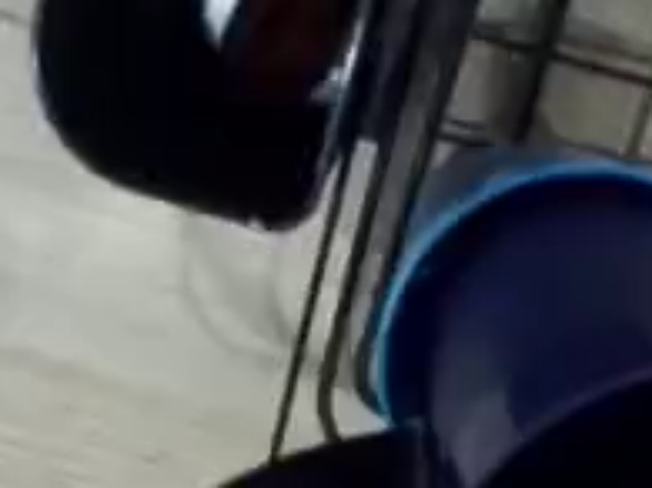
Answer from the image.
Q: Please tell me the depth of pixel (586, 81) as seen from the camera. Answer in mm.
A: Estimated at 337 millimetres.
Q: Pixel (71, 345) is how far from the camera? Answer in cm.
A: It's 36.4 centimetres away.
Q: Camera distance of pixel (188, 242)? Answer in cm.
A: It's 35.5 centimetres away.
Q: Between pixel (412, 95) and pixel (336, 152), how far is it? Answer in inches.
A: I'd say 4.9 inches.
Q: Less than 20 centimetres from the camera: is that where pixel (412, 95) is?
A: Nope
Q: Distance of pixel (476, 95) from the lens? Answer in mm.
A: About 340 millimetres.
